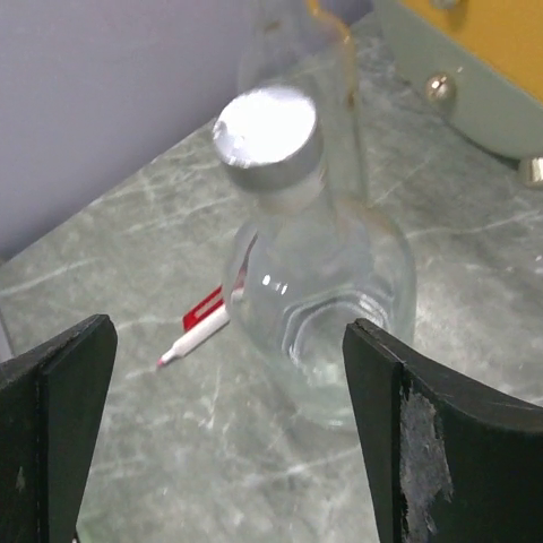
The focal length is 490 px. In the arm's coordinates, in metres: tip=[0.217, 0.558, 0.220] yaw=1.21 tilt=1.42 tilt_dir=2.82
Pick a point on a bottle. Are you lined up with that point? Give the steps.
Bottle: pixel (320, 268)
Spot straight below the gripper: (324, 456)
Offset right in the picture: about 0.025 m
Offset up in the picture: about 0.041 m
Picture right, in the arm's axes = (cos(yaw), sin(yaw)) = (cos(1.21), sin(1.21)) = (0.353, 0.936)
Picture up, in the arm's axes = (-sin(yaw), cos(yaw)) = (-0.936, 0.353)
Move = offset right * picture right + offset up * picture up = 0.025 * (0.353, 0.936) + 0.041 * (-0.936, 0.353) = (-0.030, 0.038) m
Goal = tip + move = (0.217, 0.558) + (-0.030, 0.038) = (0.187, 0.596) m
Length of the move = sqrt((-0.030)^2 + 0.038^2) = 0.048 m
Lined up (within 0.02 m)? 0.048 >= 0.02, so no
